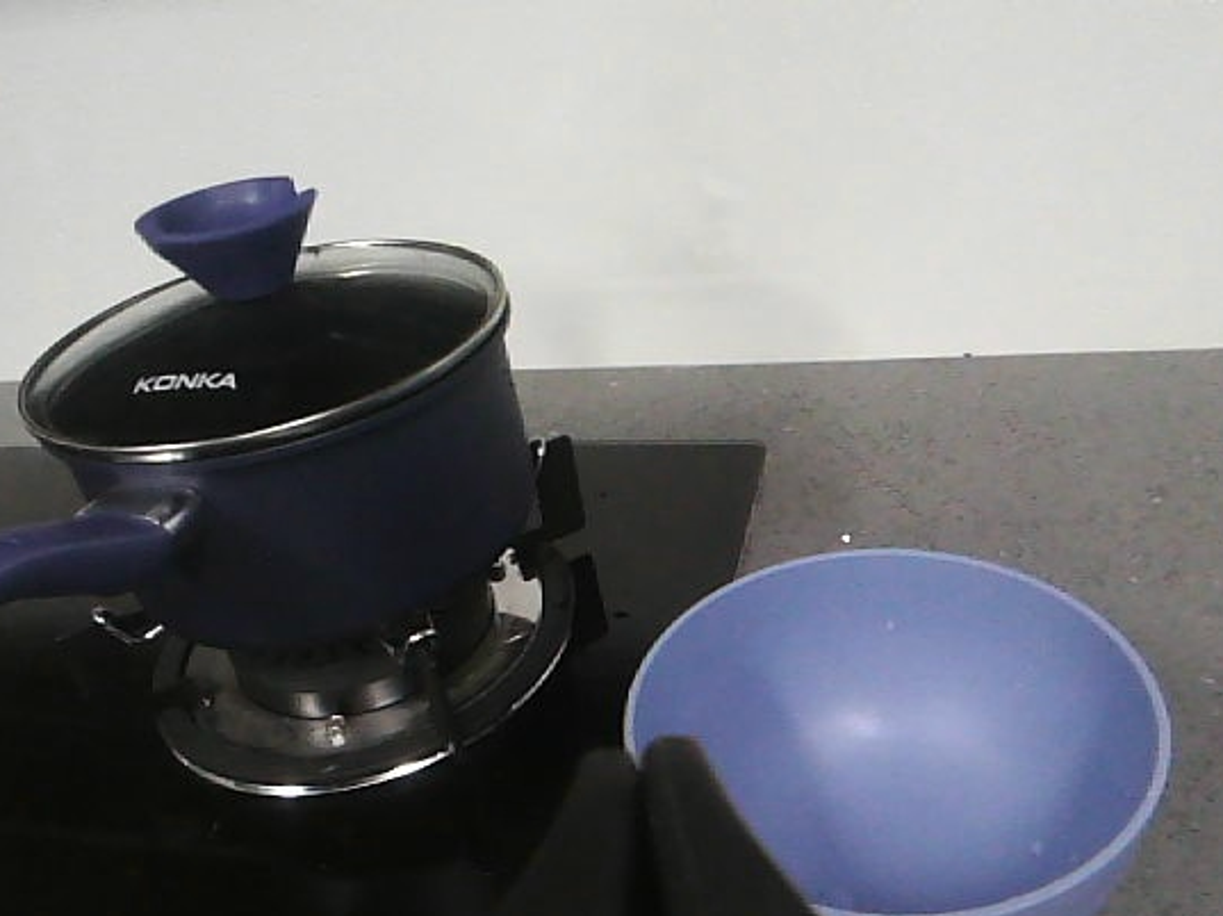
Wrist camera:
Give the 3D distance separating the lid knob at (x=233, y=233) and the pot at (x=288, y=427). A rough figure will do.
9 cm
